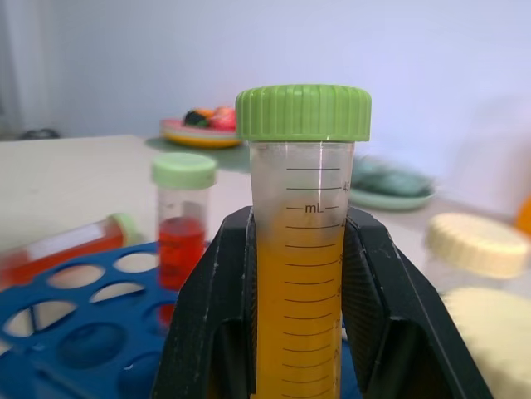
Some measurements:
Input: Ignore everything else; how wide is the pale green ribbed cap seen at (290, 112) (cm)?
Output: 1.2 cm
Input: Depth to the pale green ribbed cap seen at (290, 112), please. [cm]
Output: 7.2 cm
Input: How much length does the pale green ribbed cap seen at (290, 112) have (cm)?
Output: 3.2 cm
